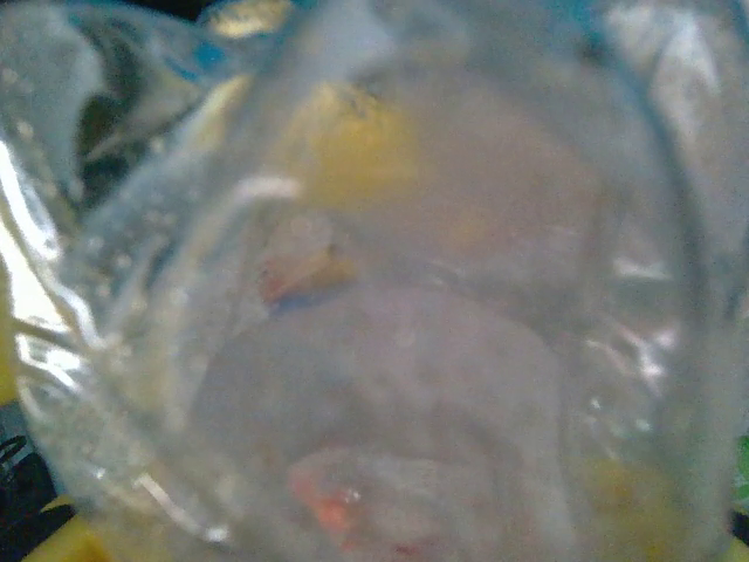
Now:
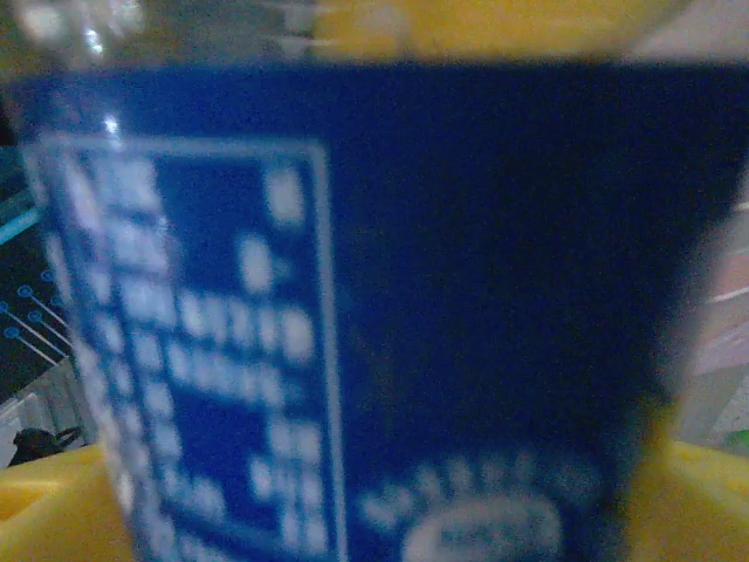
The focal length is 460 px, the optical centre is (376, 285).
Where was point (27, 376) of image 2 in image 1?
out of view
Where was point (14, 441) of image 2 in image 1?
out of view
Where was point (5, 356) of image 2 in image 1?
out of view
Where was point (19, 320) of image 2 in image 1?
out of view
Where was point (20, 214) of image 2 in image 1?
out of view
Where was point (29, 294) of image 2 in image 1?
out of view
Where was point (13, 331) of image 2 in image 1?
out of view
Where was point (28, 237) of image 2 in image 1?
out of view
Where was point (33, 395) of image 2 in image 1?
out of view
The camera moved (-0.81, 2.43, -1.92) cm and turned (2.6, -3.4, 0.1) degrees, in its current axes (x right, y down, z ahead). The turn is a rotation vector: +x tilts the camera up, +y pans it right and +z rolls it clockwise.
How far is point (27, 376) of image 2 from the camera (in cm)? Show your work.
Match in image 1: out of view, so can't triangulate
Depth by eye: about 70.7 cm
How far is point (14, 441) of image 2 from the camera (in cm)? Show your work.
Match in image 1: out of view, so can't triangulate
Depth by eye: about 43.2 cm
